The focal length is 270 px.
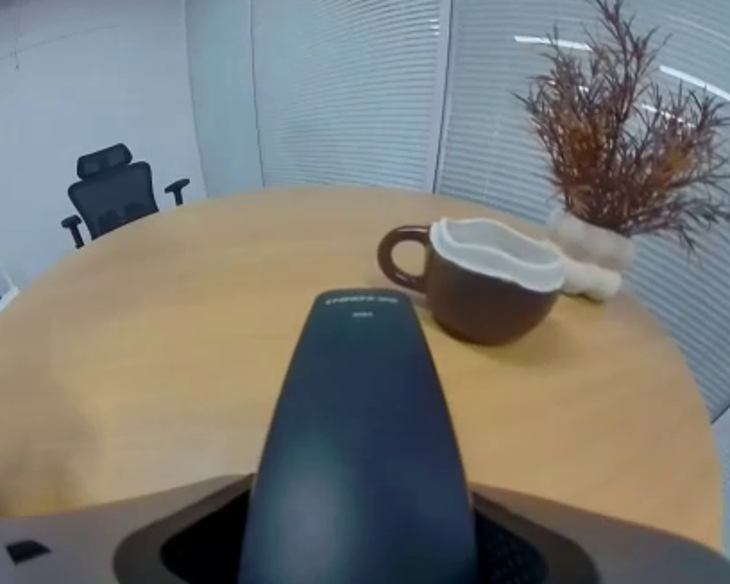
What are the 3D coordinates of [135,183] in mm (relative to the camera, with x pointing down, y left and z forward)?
(-655, 1241, 1205)

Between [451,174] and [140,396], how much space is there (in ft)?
2.800

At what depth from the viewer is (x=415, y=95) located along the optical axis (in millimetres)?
730

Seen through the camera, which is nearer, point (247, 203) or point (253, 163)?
point (247, 203)

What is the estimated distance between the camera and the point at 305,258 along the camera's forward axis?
0.971ft

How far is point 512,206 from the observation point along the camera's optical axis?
2.238ft

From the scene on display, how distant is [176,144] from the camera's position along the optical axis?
171.4 centimetres

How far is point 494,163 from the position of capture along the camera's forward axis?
67.6cm

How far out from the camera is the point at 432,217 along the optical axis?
1.562ft

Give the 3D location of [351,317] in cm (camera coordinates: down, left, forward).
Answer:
(1.1, 0.6, 11.4)

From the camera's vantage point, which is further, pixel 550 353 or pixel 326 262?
pixel 326 262

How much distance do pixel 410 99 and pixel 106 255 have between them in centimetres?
84.6

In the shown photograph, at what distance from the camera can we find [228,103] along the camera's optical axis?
1.351 meters

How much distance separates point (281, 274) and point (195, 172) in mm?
2235

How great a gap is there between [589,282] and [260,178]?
60.32 inches

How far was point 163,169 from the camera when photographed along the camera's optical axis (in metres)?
1.724

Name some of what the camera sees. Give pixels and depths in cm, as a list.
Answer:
- black office chair [120, 188]: 115.7 cm

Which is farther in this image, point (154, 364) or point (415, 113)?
point (415, 113)
